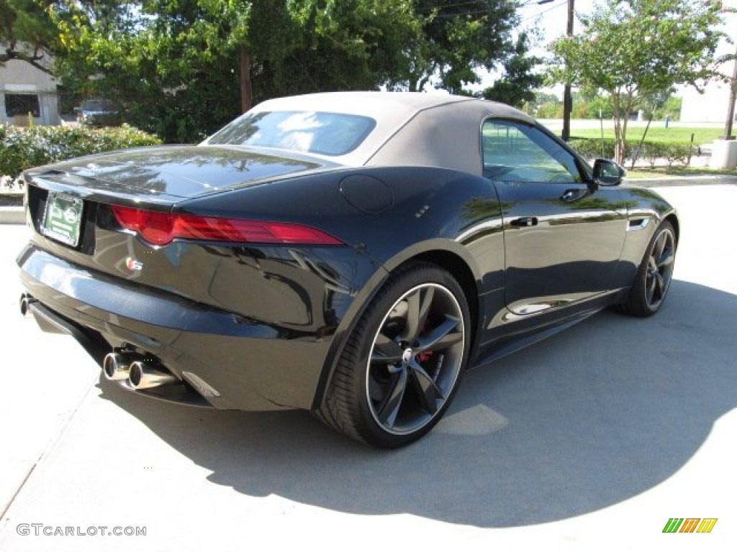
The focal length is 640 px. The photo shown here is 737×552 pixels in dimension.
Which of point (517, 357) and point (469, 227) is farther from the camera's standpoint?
point (517, 357)

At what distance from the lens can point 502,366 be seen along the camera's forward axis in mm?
3758

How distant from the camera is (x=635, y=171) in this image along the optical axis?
17.6 m

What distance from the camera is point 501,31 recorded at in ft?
74.2

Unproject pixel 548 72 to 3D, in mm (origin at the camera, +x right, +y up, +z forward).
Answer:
(5184, 5891, 18547)

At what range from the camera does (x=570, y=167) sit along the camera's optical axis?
12.5 feet

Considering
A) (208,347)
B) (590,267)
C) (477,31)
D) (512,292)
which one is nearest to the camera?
(208,347)

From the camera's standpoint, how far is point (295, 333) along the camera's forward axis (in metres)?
2.29

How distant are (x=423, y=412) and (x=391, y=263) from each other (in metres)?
0.78

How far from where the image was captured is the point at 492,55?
22688 millimetres

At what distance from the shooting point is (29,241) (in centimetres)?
304

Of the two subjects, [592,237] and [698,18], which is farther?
[698,18]

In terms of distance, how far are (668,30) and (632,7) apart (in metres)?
1.52

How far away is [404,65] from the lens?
1755 centimetres

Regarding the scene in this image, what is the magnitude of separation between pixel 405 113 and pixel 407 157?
0.32 m

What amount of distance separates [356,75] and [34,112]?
30.6m

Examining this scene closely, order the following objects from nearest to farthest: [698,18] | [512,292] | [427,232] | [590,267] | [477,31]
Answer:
[427,232]
[512,292]
[590,267]
[698,18]
[477,31]

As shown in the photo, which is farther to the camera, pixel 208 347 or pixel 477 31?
pixel 477 31

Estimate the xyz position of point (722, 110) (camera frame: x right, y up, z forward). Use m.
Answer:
(41.86, 19.59, 75.88)

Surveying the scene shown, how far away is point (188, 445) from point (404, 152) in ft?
5.26

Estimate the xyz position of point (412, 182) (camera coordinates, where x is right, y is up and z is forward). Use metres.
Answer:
(0.18, 0.39, 2.70)

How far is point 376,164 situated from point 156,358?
3.97 feet

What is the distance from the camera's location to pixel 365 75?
54.5 feet
